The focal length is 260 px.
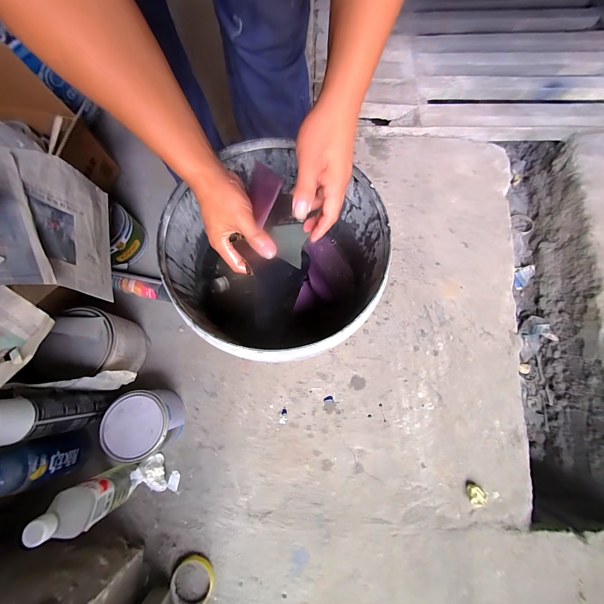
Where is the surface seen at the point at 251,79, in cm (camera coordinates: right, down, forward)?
(-9.5, -42.1, 48.6)

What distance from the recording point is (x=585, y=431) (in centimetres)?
71.1

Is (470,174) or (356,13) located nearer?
(356,13)

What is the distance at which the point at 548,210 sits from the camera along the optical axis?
0.939 meters

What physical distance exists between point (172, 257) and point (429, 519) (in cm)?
74.5

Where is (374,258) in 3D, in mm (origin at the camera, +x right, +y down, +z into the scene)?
(109, -65, 386)

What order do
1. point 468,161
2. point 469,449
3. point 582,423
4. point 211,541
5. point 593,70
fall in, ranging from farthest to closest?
point 593,70 > point 468,161 > point 582,423 > point 469,449 > point 211,541

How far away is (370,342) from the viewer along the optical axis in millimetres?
658

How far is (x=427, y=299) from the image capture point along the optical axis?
72.0 centimetres

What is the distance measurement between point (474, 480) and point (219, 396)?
2.045ft

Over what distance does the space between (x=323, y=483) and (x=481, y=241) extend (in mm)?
803

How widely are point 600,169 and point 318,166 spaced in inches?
45.02

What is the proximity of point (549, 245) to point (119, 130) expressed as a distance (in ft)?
4.919

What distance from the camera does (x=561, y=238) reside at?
87.0 cm

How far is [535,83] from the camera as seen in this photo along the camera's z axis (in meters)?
0.974

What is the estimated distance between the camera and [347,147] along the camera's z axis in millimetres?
264

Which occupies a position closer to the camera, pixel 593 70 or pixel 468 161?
pixel 468 161

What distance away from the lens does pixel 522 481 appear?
1.959 ft

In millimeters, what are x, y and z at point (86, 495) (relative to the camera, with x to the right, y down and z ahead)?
(-360, 322, 428)

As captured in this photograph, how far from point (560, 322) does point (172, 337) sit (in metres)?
1.194

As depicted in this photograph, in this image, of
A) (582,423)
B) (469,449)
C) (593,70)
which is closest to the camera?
(469,449)

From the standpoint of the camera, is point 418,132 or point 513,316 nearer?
point 513,316

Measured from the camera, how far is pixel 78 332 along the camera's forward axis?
52.5cm
